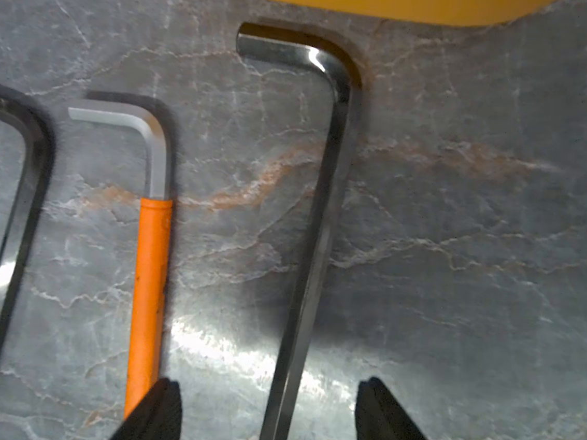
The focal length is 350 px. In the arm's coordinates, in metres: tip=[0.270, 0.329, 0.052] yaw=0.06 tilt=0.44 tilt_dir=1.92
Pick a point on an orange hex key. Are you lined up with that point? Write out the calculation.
Orange hex key: at (104, 112)
Spot straight below the gripper: (276, 343)
Offset right in the picture ≈ -0.063 m
Offset up in the picture ≈ 0.081 m
Picture right, in the arm's axes = (cos(yaw), sin(yaw)) = (cos(0.06), sin(0.06)) = (0.998, 0.060)
Picture up, in the arm's axes = (-sin(yaw), cos(yaw)) = (-0.060, 0.998)
Move = offset right × picture right + offset up × picture up = -0.063 × (0.998, 0.060) + 0.081 × (-0.060, 0.998) = (-0.068, 0.077) m
Goal = tip + move = (0.270, 0.329) + (-0.068, 0.077) = (0.202, 0.406) m
Length of the move = √((-0.068)² + 0.077²) = 0.103 m
Lined up (within 0.02 m)? 0.103 ≥ 0.02, so no
